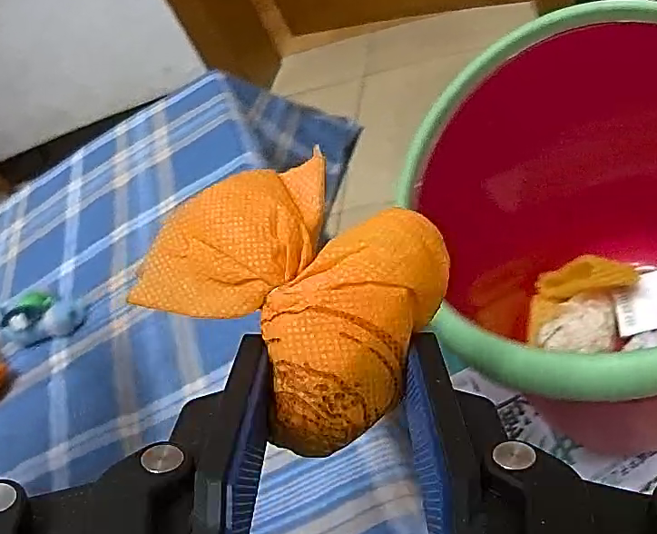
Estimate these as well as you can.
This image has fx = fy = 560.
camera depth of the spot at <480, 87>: 0.34 m
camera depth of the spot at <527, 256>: 0.44 m
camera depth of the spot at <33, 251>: 0.40 m
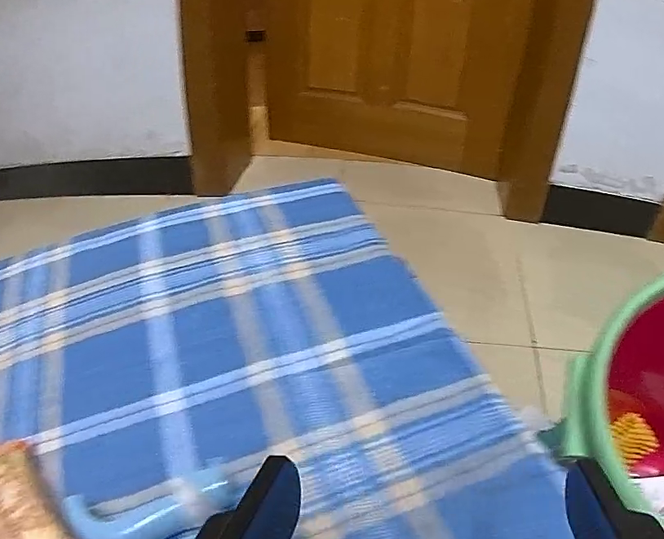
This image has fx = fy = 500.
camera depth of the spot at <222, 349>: 0.25 m
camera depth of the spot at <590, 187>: 1.24 m
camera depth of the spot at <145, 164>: 1.41 m
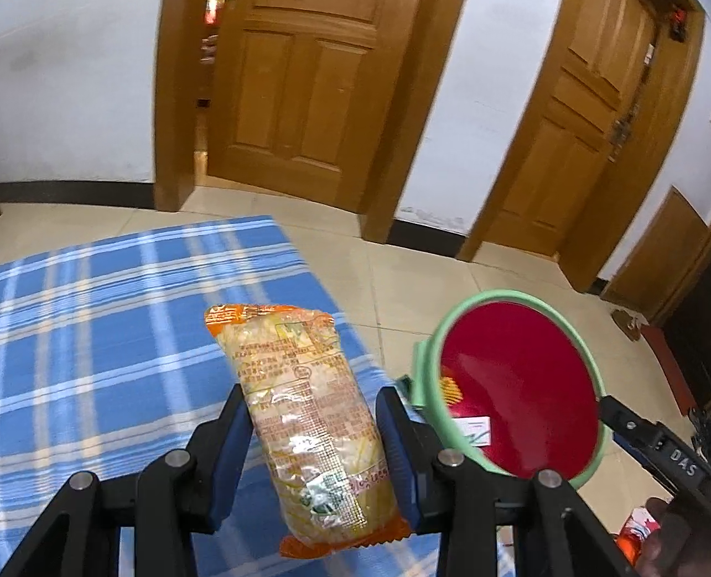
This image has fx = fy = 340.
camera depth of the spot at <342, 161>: 1.43 m
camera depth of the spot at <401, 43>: 1.06 m
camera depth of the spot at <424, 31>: 0.93 m
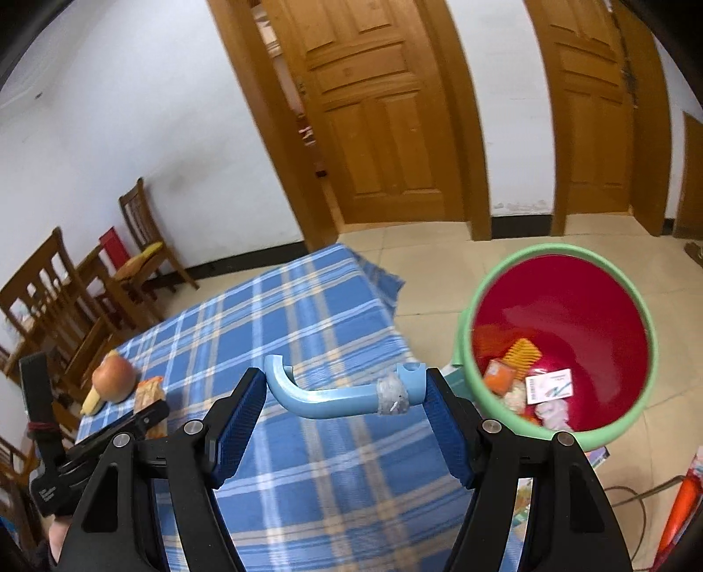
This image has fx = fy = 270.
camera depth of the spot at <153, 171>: 1.28 m
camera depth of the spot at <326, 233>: 1.53 m
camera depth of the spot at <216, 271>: 1.80 m
